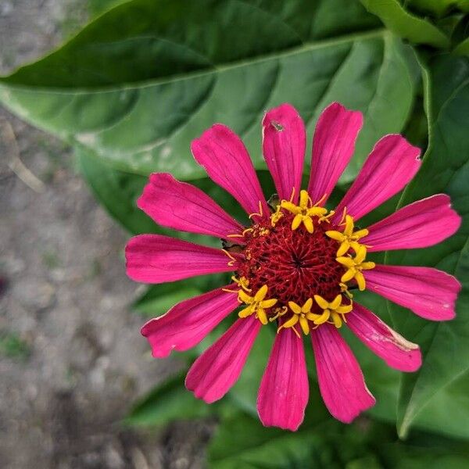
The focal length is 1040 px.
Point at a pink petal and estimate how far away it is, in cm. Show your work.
Position in the image: (171, 259)
Endpoints: (125, 256), (235, 266)
Size in pixels = √((235 − 125)² + (266 − 256)²) = 110 px
Real size ≈ 1.9 cm
Distance from the camera = focal length × real size ÷ size in pixels = 1040 × 1.9 ÷ 110 = 18.0 cm
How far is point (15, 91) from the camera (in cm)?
19.5
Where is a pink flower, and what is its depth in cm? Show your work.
Position in the image: (292, 262)
Endpoints: (152, 344), (440, 194)
Size in pixels = √((440 − 152)² + (344 − 194)²) = 325 px
Real size ≈ 5.7 cm
Distance from the camera = focal length × real size ÷ size in pixels = 1040 × 5.7 ÷ 325 = 18.2 cm
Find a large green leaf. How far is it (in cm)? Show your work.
Position in the image: (168, 405)
Endpoints: (127, 416), (218, 404)
Size in pixels = √((218 − 127)² + (416 − 404)²) = 92 px
Real size ≈ 2.4 cm
Distance from the camera = focal length × real size ÷ size in pixels = 1040 × 2.4 ÷ 92 = 27.1 cm
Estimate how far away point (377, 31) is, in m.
0.196
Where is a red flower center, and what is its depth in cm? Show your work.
Position in the image: (291, 261)
Endpoints: (245, 247), (341, 276)
Size in pixels = √((341 − 245)² + (276 − 247)²) = 100 px
Real size ≈ 1.8 cm
Distance from the camera = focal length × real size ÷ size in pixels = 1040 × 1.8 ÷ 100 = 18.7 cm
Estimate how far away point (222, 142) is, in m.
0.182
